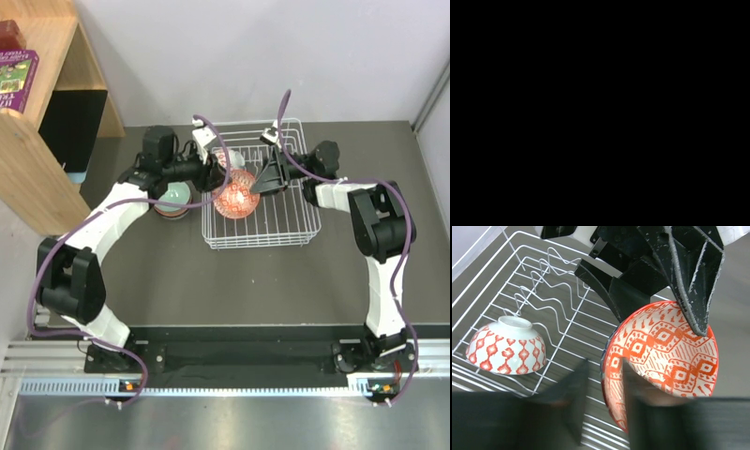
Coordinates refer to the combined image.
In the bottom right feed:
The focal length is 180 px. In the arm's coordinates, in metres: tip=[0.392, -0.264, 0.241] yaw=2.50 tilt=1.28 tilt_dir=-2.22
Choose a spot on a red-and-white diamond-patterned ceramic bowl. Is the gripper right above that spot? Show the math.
Red-and-white diamond-patterned ceramic bowl: at (505, 347)
Where the gripper would land: (604, 361)
Offset right in the image: about -0.132 m
Offset up in the image: about 0.043 m
Image right, in the arm's axes = (cos(yaw), sin(yaw)) = (cos(2.50), sin(2.50)) = (-0.801, 0.598)
Image up, in the arm's axes = (-sin(yaw), cos(yaw)) = (-0.598, -0.801)
Move = offset right * image right + offset up * image up = -0.132 * (-0.801, 0.598) + 0.043 * (-0.598, -0.801) = (0.080, -0.113) m
New position = tip + move = (0.392, -0.264) + (0.080, -0.113) = (0.472, -0.377) m
Length of the move = sqrt(0.080^2 + (-0.113)^2) = 0.138 m
Lined up (within 0.02 m)? 0.138 >= 0.02, so no
